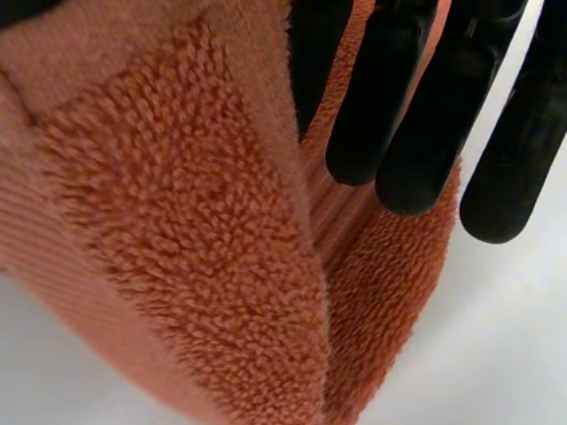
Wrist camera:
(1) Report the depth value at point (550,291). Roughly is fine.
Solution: ~20 cm
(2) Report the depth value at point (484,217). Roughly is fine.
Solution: ~12 cm
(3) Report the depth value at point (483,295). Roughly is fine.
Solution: ~19 cm
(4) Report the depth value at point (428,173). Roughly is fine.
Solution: ~12 cm
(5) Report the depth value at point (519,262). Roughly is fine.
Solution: ~20 cm
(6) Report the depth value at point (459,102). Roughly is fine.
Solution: ~12 cm
